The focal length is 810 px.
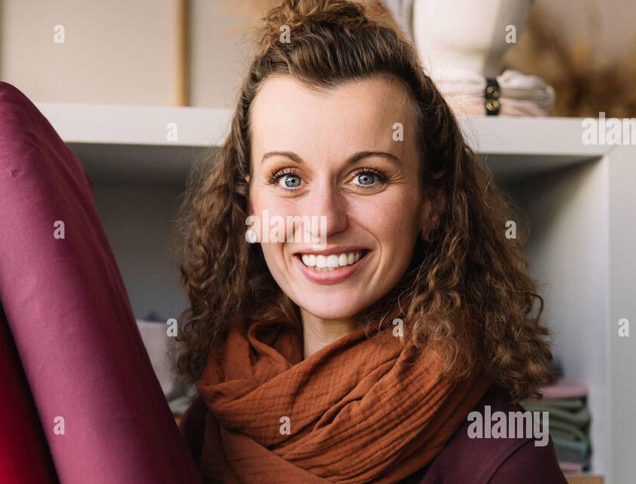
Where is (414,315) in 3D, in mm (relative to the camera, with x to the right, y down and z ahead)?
(72, 55, 605)

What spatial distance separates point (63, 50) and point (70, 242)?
85cm

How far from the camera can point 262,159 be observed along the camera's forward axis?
60cm

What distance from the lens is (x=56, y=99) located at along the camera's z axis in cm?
115

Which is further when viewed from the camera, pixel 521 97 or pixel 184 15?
pixel 184 15

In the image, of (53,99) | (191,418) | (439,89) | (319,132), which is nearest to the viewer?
(319,132)

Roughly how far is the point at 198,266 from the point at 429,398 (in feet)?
0.90

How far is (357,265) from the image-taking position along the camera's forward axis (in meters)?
0.59

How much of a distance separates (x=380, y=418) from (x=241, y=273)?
208mm

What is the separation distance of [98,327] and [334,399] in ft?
0.80

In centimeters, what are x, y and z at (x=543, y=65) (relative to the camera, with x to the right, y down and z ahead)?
(39, -31, 143)

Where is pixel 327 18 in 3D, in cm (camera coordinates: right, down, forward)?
(1, -17, 61)

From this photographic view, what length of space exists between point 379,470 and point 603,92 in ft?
3.71

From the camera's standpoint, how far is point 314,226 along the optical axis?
0.57m

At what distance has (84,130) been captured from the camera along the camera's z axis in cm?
75

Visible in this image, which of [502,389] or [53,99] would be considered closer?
[502,389]

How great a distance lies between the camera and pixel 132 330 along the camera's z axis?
0.49 m

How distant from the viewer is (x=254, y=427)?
60 centimetres

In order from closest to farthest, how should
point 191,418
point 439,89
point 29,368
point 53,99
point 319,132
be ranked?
point 29,368 < point 319,132 < point 191,418 < point 439,89 < point 53,99

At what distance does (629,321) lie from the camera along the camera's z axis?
829mm

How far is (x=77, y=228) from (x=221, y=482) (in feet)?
0.89

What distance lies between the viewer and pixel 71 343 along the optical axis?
1.22 feet

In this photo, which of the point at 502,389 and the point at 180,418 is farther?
the point at 180,418
